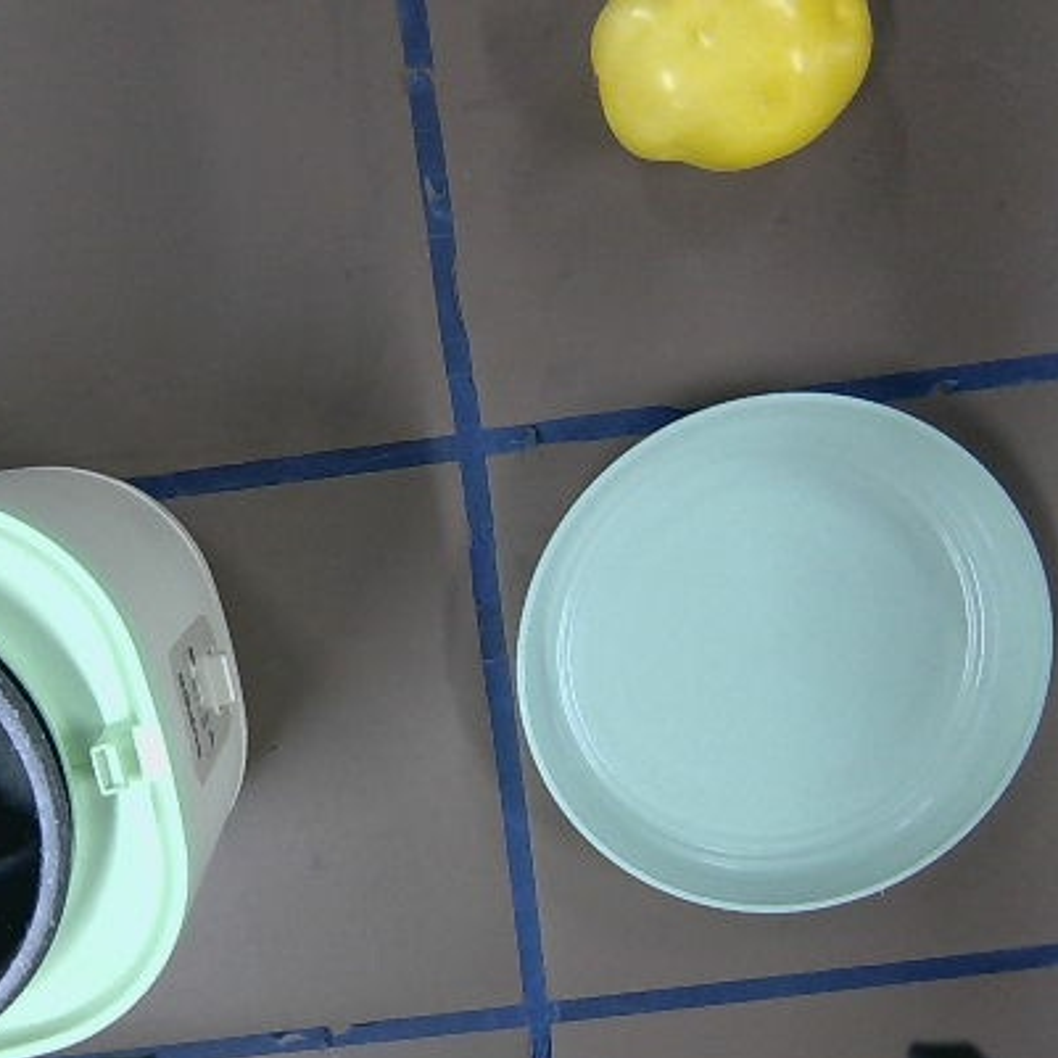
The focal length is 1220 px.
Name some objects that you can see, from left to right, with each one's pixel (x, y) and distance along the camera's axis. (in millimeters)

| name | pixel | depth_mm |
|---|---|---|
| yellow bell pepper | [716, 85] | 401 |
| white plate | [784, 653] | 481 |

